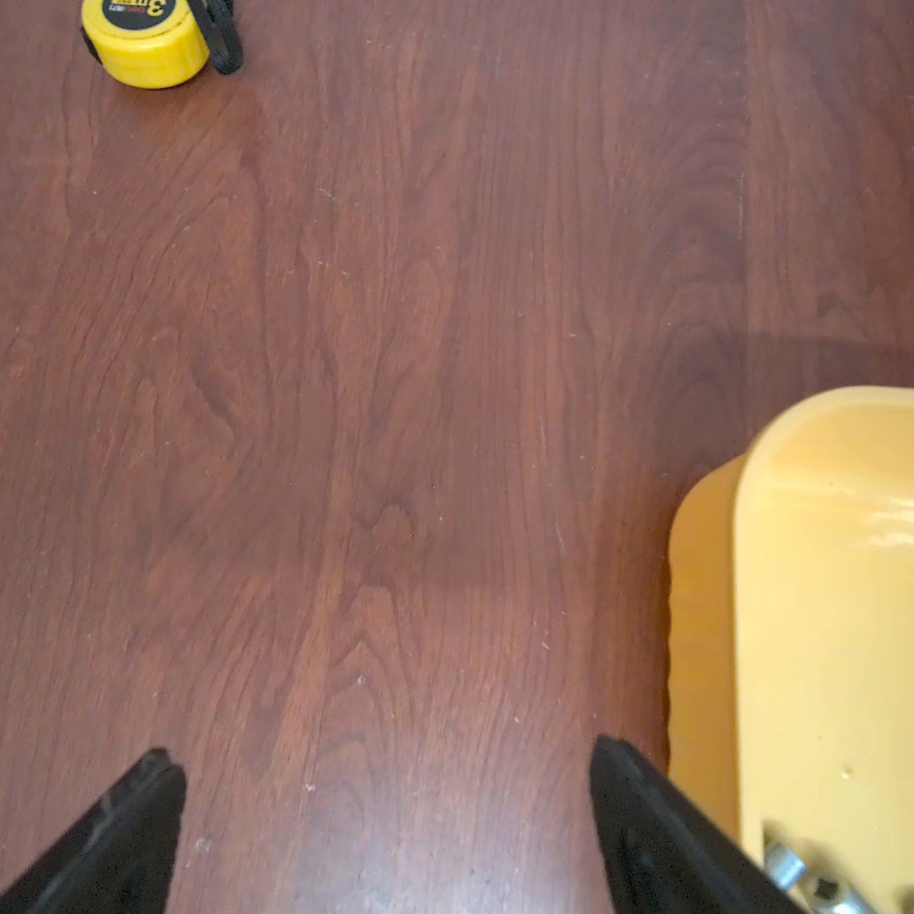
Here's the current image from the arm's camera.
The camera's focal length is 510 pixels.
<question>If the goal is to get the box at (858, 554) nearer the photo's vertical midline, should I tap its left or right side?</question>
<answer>right</answer>
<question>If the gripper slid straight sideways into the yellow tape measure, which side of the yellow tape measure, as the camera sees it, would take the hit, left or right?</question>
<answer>right</answer>
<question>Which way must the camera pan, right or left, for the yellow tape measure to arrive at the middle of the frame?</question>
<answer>left</answer>
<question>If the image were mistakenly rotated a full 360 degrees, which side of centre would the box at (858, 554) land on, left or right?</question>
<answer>right</answer>
